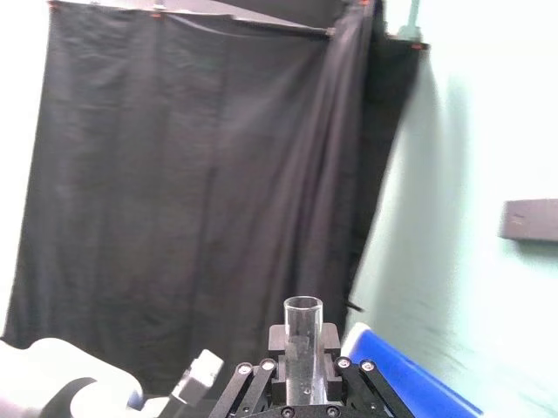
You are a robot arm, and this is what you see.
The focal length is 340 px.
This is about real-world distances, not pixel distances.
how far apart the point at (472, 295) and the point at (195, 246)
89.6 cm
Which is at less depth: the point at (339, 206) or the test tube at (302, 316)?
The test tube at (302, 316)
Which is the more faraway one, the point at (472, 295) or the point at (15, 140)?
The point at (15, 140)
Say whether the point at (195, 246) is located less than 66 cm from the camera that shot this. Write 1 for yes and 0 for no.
0
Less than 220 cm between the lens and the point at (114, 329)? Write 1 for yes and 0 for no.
1
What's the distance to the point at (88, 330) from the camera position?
126.2 cm
